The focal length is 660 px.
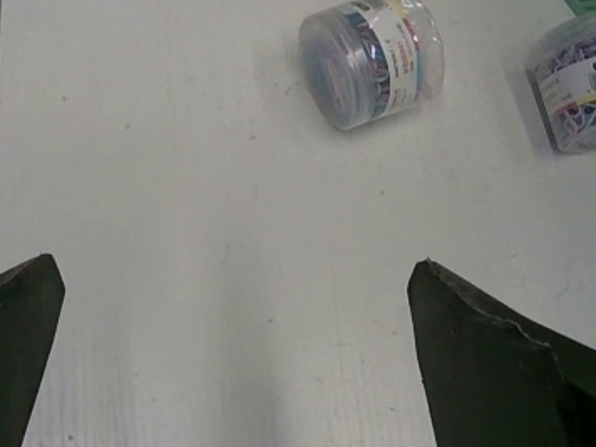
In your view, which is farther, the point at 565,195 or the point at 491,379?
the point at 565,195

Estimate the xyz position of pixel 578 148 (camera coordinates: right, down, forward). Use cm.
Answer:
(14.3, -3.9, 34.2)

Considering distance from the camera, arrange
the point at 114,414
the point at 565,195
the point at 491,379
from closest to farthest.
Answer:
the point at 491,379
the point at 114,414
the point at 565,195

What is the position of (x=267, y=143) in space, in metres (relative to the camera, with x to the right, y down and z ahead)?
(-0.016, -0.042, 0.340)

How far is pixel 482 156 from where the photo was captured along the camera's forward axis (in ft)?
1.14

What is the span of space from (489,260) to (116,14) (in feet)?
0.79

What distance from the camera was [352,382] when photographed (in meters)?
0.30

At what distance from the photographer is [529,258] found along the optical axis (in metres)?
0.33

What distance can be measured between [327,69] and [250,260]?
3.94 inches

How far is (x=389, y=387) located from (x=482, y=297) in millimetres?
192

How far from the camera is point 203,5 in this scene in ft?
1.20

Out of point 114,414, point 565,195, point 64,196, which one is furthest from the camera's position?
point 565,195

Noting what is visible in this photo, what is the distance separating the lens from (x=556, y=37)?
1.057 feet

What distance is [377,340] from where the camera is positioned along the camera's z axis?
31.1 cm

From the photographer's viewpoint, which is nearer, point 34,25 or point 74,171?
point 74,171

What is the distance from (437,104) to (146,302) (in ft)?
0.61

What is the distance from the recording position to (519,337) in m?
0.10

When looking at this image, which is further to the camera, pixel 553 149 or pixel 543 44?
pixel 553 149

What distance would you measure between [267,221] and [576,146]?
0.16m

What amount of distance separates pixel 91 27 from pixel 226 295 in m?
0.17

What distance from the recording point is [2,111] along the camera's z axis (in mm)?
334

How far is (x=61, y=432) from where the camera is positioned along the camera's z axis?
0.28 metres

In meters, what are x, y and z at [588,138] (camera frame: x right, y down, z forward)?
(0.143, -0.042, 0.329)
